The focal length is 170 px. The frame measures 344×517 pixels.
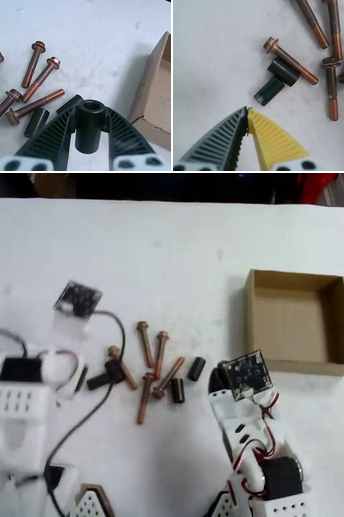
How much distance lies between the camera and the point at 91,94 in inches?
9.39

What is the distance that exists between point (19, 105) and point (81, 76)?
93 mm

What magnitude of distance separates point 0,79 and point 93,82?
0.126 metres

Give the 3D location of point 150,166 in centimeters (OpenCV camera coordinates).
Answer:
(2.8, 3.5, 7.1)

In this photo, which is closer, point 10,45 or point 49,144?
point 49,144

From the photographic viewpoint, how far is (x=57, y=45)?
0.275 meters

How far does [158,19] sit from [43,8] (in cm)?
23.1

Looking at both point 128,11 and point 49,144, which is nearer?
point 49,144

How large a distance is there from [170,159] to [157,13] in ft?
0.954

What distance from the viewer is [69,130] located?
0.111 m

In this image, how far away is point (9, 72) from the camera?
9.47 inches

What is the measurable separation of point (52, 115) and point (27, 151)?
5.20 inches

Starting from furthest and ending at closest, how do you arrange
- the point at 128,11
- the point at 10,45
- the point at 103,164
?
the point at 128,11, the point at 10,45, the point at 103,164

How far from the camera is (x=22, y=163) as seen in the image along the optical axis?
0.244ft

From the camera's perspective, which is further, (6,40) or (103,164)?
(6,40)

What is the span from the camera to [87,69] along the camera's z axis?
259mm

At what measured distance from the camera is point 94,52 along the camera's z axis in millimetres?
277

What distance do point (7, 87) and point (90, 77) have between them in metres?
0.114

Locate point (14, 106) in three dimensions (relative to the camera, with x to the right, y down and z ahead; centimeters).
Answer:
(-8.9, 2.7, 21.5)

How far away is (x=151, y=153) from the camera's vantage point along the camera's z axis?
82 millimetres

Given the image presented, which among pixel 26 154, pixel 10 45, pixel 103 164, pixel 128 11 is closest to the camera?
pixel 26 154

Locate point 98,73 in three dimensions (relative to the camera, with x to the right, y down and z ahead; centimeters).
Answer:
(2.0, -1.8, 25.7)

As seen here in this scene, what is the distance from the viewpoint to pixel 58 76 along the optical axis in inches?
9.69
